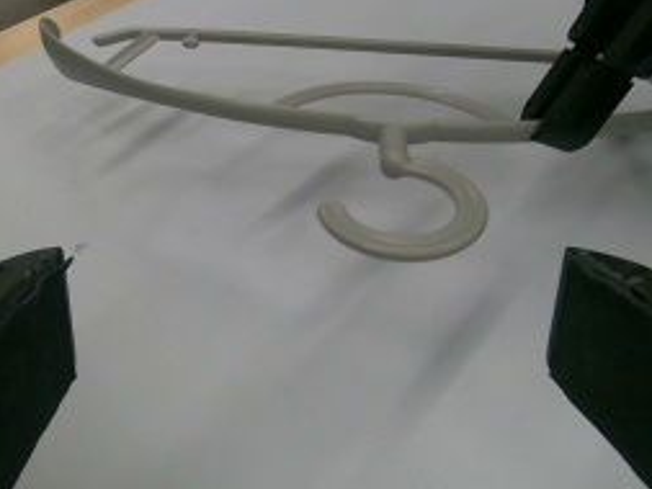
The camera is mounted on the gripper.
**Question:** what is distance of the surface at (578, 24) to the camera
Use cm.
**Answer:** Roughly 26.5 cm from the viewpoint.

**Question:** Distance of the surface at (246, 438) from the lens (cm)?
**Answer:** Somewhere near 21.8 cm.

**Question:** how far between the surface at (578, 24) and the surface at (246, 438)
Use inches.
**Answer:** 9.1 in

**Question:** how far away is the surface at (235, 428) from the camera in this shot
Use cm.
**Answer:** Looks like 22.0 cm.

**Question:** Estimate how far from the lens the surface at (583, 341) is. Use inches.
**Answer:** Around 3.6 in.

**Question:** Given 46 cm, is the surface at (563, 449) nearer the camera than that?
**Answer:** yes

